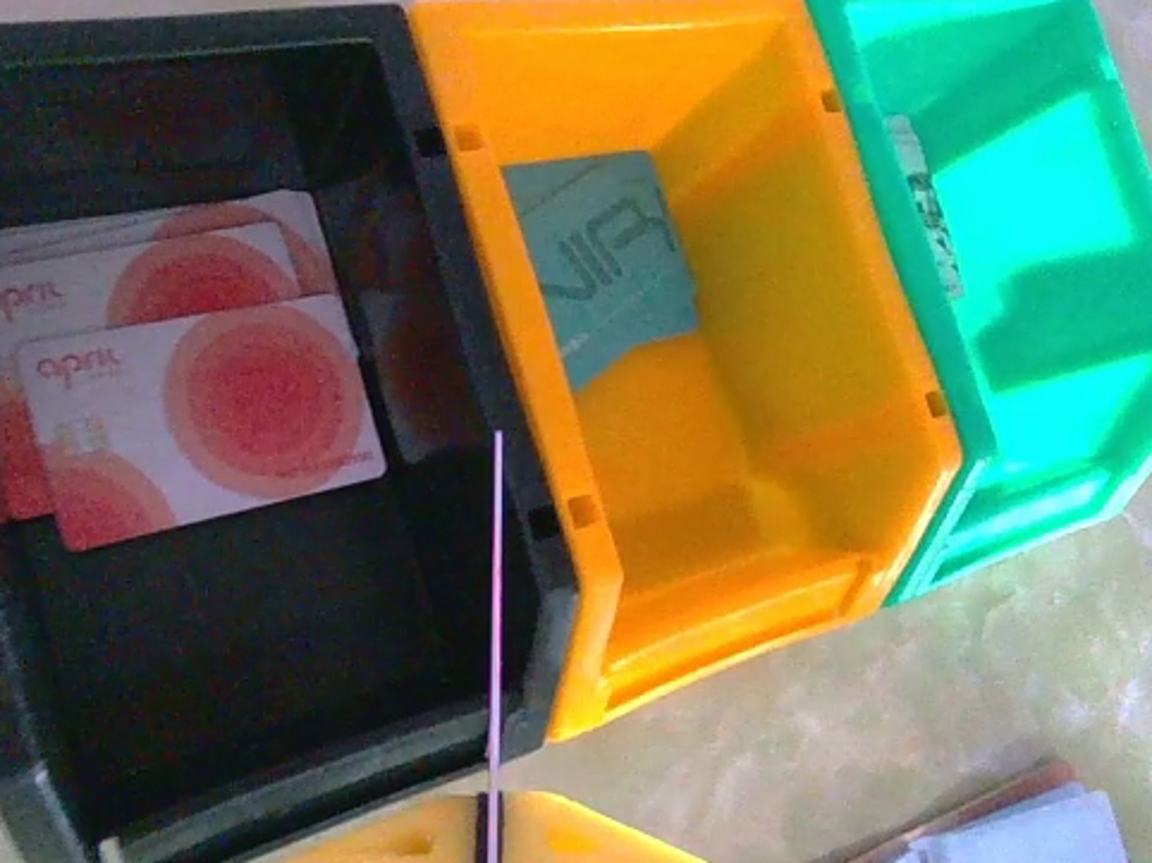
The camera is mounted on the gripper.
**Question:** How wide is the card at (225, 412), so I know how far to open the claw? I need it in inches.
**Answer:** It's about 2 inches across.

**Question:** Longest side of the card at (225, 412) — how long? I need it in inches.
**Answer:** close to 3 inches

